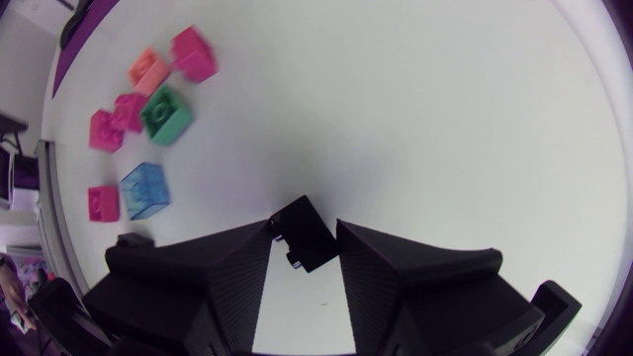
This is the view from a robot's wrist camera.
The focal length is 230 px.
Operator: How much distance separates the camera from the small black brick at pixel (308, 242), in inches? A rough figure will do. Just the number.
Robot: 4
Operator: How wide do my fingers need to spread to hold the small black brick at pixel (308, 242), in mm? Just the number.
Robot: 19
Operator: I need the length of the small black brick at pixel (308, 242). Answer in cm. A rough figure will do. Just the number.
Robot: 3
